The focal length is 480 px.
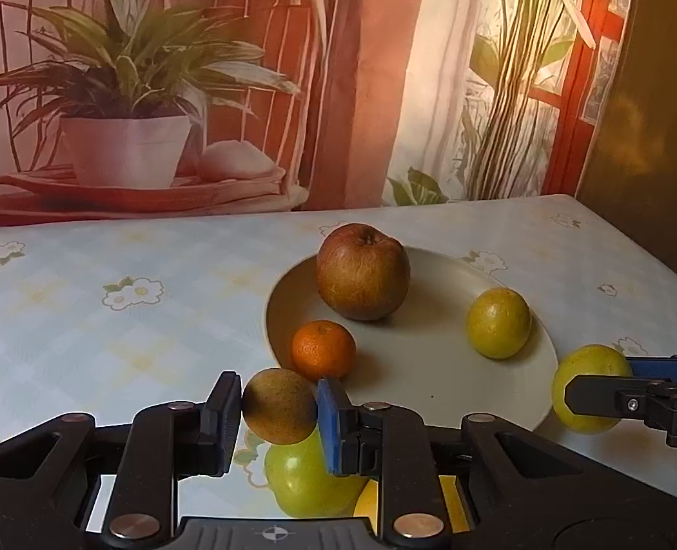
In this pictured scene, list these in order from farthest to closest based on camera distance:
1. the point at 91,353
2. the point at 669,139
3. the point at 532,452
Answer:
the point at 669,139 → the point at 91,353 → the point at 532,452

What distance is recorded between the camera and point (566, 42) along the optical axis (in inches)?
23.21

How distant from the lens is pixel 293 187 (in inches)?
22.60

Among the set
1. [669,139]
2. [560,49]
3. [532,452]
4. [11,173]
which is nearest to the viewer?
[532,452]

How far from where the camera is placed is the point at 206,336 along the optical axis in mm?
302

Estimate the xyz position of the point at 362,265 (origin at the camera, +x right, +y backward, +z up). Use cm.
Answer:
(1.5, -30.5, 0.6)

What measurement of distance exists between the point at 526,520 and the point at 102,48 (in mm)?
495

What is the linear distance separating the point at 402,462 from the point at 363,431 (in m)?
0.030

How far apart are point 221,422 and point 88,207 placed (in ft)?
1.543

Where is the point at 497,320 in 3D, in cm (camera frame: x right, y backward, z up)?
(10.4, -30.4, -2.9)

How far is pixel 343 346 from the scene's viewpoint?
27.2cm

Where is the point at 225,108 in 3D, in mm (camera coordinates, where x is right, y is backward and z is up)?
(-117, -483, 177)

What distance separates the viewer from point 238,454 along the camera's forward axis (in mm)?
235

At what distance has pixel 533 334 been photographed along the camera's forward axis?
0.323 metres

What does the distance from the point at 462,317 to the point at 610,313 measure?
17.3 cm

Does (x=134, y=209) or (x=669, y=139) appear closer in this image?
(x=134, y=209)

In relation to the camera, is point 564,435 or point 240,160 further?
point 240,160

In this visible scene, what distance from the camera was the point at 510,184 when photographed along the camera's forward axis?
0.702 m

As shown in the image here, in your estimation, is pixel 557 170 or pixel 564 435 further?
pixel 557 170

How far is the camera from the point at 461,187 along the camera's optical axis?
68.4 centimetres

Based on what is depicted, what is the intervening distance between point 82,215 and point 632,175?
84.2 centimetres

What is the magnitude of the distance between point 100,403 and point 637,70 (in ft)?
2.755

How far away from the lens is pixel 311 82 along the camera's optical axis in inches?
19.87
